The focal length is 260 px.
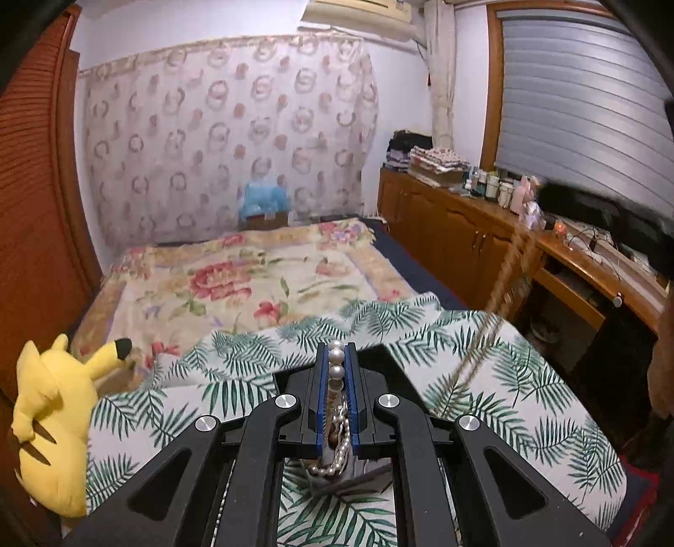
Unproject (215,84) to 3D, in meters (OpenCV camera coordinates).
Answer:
(-0.842, -1.402, 1.240)

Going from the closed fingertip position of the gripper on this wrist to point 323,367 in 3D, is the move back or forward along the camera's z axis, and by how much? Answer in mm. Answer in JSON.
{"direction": "back", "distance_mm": 28}

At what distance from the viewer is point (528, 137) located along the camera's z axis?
45.34 inches

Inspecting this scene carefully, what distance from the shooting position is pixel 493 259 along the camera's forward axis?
1.221 meters

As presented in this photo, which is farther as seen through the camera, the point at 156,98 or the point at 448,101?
the point at 448,101

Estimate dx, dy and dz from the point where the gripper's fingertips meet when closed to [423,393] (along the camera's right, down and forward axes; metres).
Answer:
(0.110, 0.100, 0.165)

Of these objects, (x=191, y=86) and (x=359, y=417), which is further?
(x=191, y=86)

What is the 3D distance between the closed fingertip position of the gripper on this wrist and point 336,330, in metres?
0.623

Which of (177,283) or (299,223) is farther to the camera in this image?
(299,223)

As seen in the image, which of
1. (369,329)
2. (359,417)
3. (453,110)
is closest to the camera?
(359,417)

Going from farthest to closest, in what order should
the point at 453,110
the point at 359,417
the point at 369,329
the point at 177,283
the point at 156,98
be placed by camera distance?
the point at 453,110
the point at 156,98
the point at 177,283
the point at 369,329
the point at 359,417

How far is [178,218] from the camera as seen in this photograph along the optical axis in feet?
5.478

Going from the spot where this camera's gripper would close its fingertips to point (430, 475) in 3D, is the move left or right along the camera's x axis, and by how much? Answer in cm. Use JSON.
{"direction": "right", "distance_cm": 2.3}

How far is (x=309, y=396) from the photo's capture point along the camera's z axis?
0.281 feet

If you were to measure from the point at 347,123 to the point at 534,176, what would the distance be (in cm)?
142.4

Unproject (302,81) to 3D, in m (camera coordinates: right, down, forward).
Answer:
(-0.252, -1.500, 1.443)

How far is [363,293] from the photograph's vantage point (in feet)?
3.097

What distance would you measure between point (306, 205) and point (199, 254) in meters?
1.094

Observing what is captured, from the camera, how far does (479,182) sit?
1.510m

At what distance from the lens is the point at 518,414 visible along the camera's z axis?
0.835ft

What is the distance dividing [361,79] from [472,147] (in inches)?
39.84

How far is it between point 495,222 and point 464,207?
23.8cm

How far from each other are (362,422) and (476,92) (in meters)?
2.206

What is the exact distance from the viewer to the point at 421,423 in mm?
68

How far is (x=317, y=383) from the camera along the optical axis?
3.59 inches

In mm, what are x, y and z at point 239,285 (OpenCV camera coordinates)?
(-374, -4, 948)

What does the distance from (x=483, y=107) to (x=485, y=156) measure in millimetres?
396
